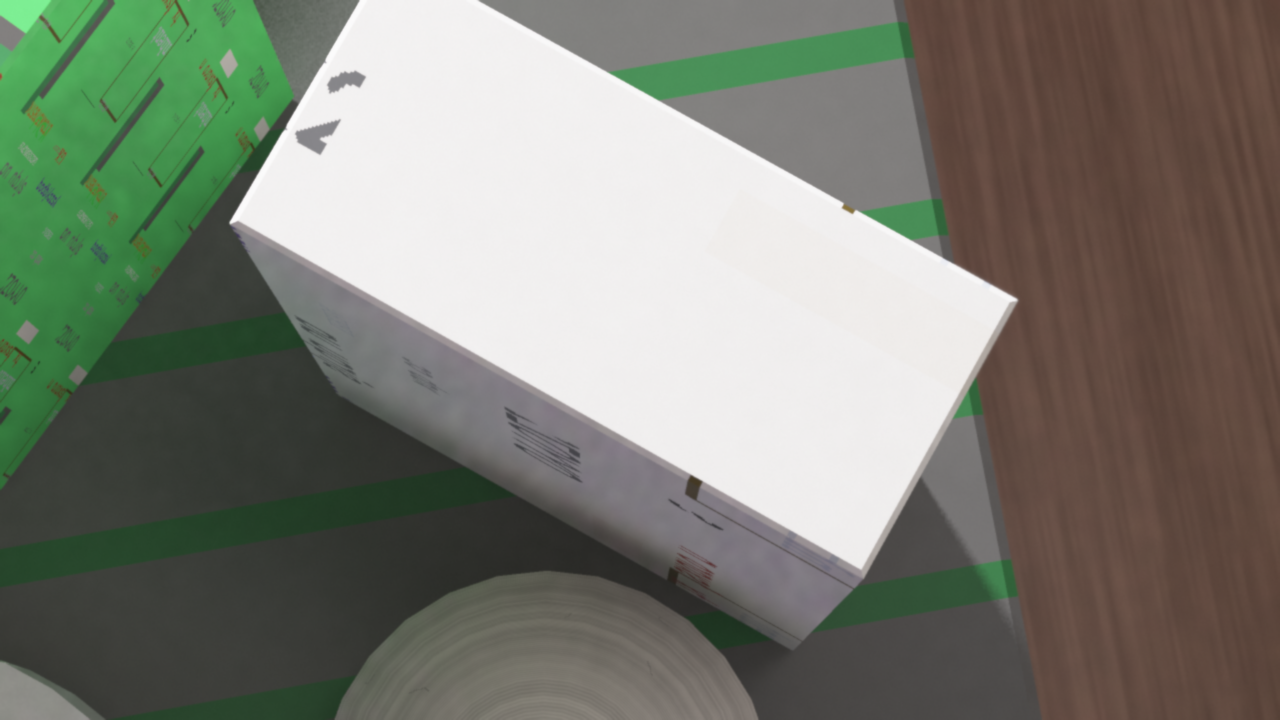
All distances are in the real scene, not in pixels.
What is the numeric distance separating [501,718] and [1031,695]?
111 millimetres

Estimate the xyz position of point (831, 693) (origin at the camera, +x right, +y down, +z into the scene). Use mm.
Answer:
(32, 56, 593)

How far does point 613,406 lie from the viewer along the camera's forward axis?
0.427 m

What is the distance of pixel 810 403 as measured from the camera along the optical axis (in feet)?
1.402

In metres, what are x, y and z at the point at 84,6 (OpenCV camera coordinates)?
(-0.072, -0.046, 0.457)

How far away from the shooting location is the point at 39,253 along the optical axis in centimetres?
51.8

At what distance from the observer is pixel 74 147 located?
497mm

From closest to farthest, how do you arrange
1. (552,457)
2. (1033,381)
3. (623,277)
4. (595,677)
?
(623,277), (552,457), (595,677), (1033,381)

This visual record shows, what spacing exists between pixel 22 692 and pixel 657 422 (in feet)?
0.590

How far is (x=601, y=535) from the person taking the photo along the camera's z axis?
58.0 cm

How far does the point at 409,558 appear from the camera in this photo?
0.595 m

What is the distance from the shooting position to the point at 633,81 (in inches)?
23.88

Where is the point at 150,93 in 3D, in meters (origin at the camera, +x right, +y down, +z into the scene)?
(-0.071, -0.039, 0.516)

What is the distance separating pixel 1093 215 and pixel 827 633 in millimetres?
842

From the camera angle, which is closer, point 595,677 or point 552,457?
point 552,457

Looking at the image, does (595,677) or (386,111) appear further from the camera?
(595,677)

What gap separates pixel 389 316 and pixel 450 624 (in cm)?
11.6

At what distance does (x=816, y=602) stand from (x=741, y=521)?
0.170ft

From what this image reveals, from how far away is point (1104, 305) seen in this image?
4.631 feet

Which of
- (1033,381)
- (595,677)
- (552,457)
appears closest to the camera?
(552,457)

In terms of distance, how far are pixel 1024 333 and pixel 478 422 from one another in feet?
3.026

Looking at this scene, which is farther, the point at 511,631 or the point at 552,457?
the point at 511,631

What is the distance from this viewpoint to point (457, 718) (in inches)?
20.69
